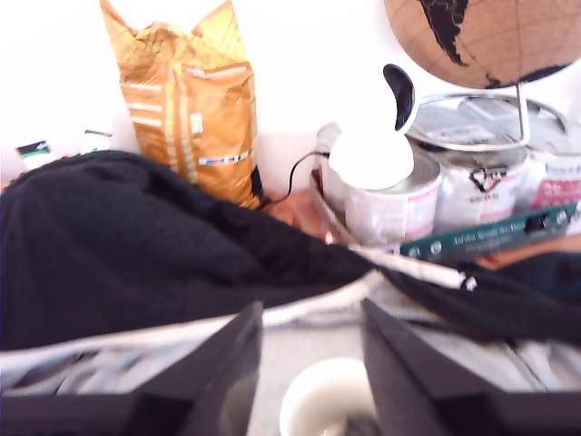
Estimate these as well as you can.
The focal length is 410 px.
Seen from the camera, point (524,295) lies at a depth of 36.8 cm.
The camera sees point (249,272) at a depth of 41.2 cm.
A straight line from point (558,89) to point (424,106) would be 20.1 cm long.
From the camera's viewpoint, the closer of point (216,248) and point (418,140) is point (216,248).
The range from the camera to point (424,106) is 54.5 cm.
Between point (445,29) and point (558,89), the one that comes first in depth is point (445,29).
